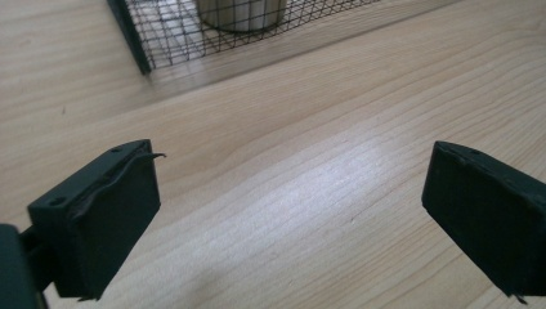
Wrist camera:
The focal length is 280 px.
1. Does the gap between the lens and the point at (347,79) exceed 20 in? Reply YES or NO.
NO
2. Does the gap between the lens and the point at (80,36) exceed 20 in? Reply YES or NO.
NO
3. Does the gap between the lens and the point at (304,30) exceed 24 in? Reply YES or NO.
NO
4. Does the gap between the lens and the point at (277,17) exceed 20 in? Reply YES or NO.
NO
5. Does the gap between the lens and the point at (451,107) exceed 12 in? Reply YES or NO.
NO
